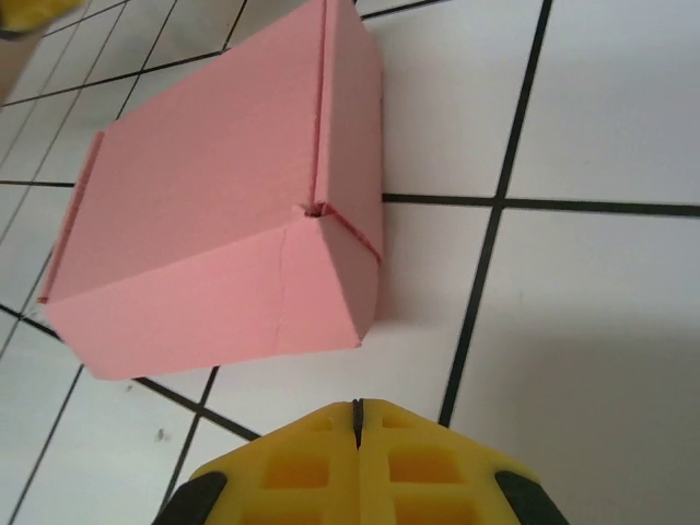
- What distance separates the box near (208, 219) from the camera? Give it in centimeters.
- ~14.4 centimeters
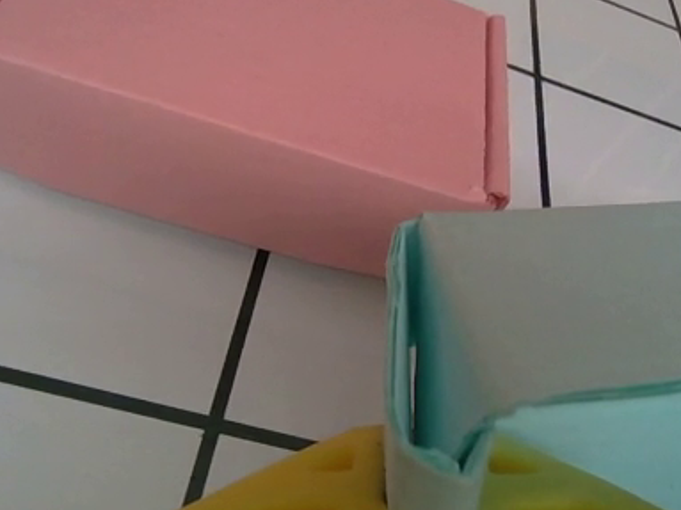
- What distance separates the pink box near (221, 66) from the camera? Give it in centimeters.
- ~19.8 centimeters
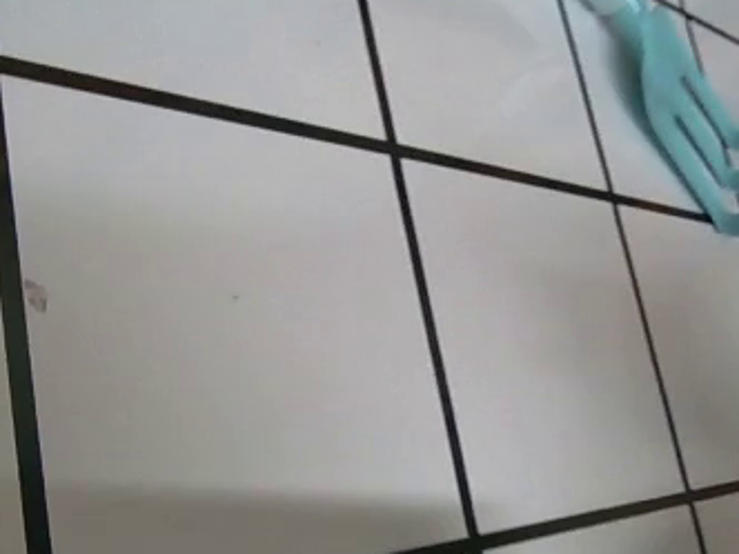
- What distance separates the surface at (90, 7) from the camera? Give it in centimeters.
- ~18.2 centimeters
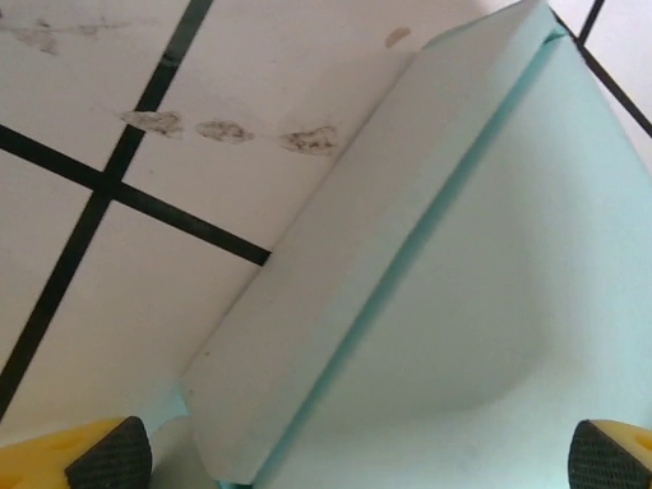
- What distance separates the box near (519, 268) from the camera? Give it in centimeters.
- ~10.0 centimeters
